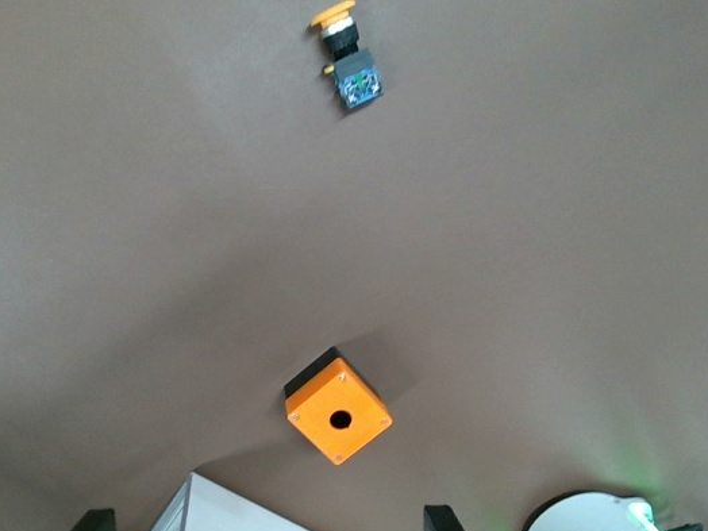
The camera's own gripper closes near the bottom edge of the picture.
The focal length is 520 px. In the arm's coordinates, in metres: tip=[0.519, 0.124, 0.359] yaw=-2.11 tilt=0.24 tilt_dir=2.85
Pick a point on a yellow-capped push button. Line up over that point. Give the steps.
Yellow-capped push button: at (345, 62)
Spot straight below the gripper: (266, 261)
Error right in the picture: about 0.069 m
Error up in the picture: about 0.169 m
Picture right, in the arm's axes = (cos(yaw), sin(yaw)) = (cos(-2.11), sin(-2.11)) = (-0.513, -0.858)
Picture up, in the arm's axes = (-sin(yaw), cos(yaw)) = (0.858, -0.513)
Move = error right * picture right + error up * picture up = 0.069 * (-0.513, -0.858) + 0.169 * (0.858, -0.513) = (0.110, -0.146) m
New position = tip + move = (0.519, 0.124) + (0.110, -0.146) = (0.629, -0.022) m
Length of the move = sqrt(0.110^2 + (-0.146)^2) = 0.183 m
Lined up already (within 0.02 m)? 0.183 >= 0.02, so no
